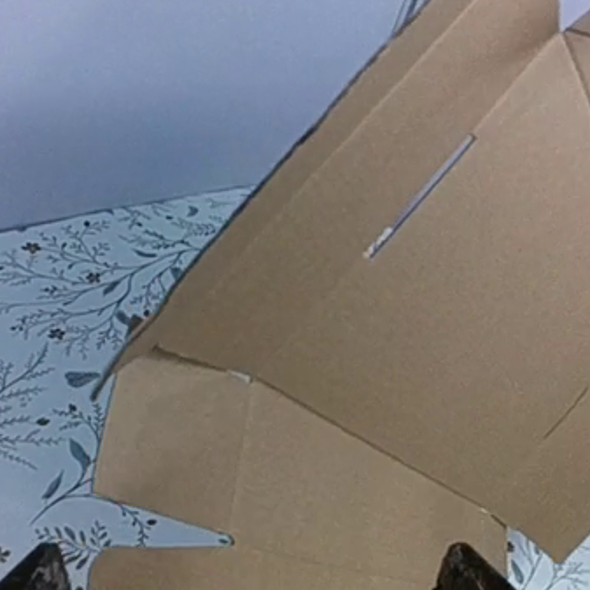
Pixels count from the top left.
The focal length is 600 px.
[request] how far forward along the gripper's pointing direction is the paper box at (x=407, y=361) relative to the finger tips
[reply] Approximately 15.1 cm.
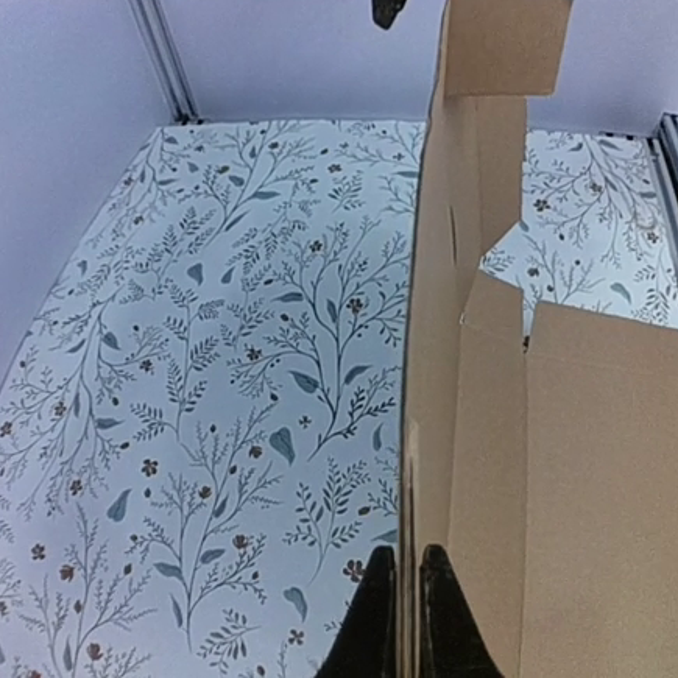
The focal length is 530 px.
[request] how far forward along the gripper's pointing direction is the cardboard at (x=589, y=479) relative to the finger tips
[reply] Approximately 21.1 cm.
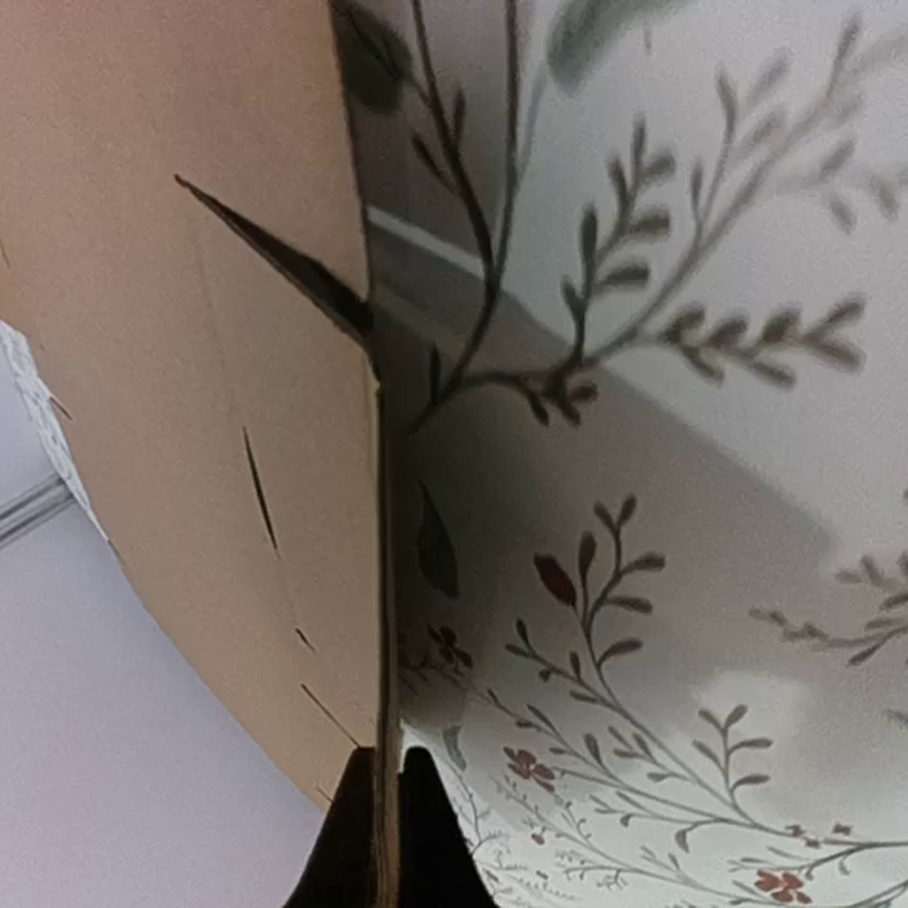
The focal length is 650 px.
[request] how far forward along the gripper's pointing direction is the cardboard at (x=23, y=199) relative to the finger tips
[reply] Approximately 14.9 cm.
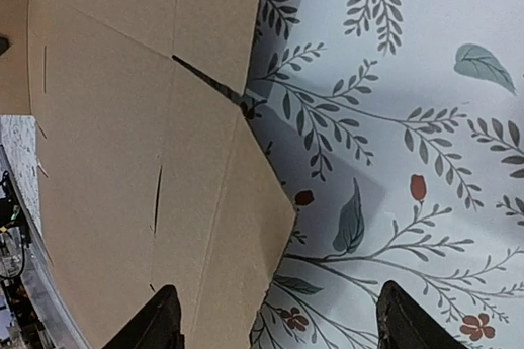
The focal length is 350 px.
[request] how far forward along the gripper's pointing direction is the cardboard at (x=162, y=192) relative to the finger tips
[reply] Approximately 10.3 cm.
